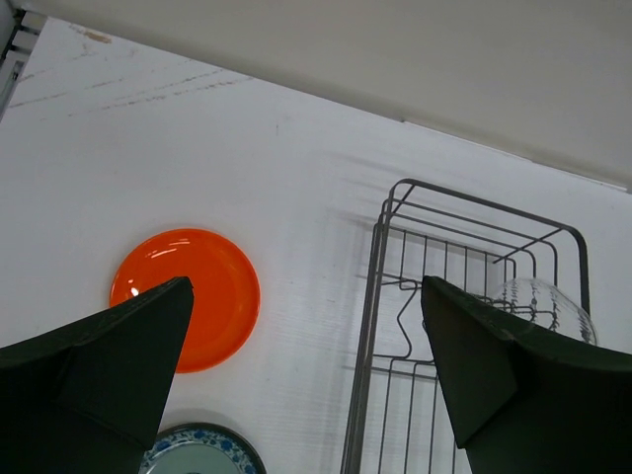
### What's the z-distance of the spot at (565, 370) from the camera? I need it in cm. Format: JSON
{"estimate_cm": 6.1}

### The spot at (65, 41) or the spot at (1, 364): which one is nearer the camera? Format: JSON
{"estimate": "spot at (1, 364)"}

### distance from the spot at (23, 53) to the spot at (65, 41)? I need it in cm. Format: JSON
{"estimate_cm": 4.8}

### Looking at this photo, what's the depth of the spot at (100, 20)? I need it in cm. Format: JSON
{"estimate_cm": 46.4}

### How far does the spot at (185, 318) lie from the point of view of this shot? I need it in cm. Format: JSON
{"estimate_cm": 14.1}

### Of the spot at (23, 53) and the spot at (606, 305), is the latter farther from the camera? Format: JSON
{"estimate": true}

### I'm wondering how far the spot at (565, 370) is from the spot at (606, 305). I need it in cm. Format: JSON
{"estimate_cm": 65.3}

